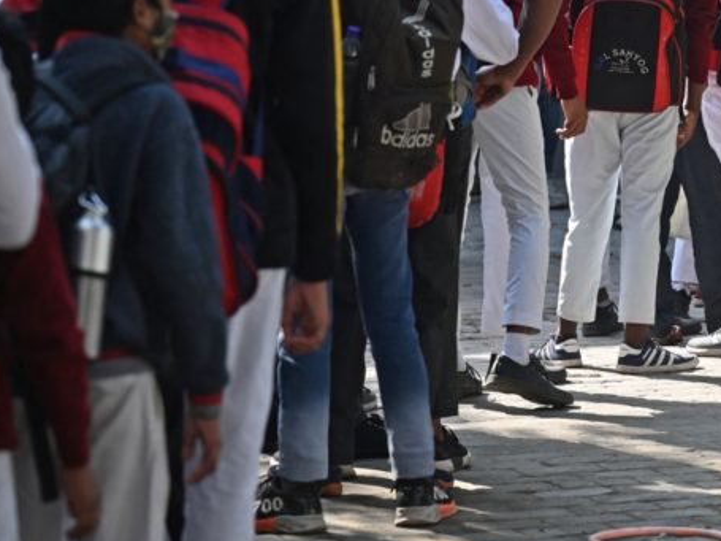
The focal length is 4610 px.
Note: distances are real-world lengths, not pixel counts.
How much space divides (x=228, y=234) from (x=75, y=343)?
1529 millimetres

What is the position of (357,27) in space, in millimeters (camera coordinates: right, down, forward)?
(-8, -614, 11663)

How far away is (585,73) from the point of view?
16376 millimetres

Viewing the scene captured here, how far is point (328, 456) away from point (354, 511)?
0.20 m

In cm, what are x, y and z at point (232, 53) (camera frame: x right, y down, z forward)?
(-25, -42, 885)

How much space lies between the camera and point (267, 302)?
9.23m

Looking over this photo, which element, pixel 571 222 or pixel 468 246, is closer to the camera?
pixel 571 222

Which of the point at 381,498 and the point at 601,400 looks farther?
the point at 601,400

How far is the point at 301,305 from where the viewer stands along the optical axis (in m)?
9.43

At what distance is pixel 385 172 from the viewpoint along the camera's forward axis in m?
12.0

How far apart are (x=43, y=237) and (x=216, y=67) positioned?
1.79 metres

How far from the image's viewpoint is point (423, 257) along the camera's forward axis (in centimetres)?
1315

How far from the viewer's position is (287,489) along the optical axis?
12387 millimetres

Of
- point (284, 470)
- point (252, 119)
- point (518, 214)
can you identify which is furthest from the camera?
point (518, 214)

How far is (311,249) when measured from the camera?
925 centimetres

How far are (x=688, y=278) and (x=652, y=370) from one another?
7.10 feet

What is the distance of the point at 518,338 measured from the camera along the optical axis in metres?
15.8

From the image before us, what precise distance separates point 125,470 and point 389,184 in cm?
394

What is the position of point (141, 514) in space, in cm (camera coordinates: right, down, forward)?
(-39, 43, 817)

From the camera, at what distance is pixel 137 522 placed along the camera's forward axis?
8164 mm

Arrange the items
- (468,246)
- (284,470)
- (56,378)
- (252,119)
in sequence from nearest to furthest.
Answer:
(56,378), (252,119), (284,470), (468,246)

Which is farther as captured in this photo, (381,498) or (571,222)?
(571,222)

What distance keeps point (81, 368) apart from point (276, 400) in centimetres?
683
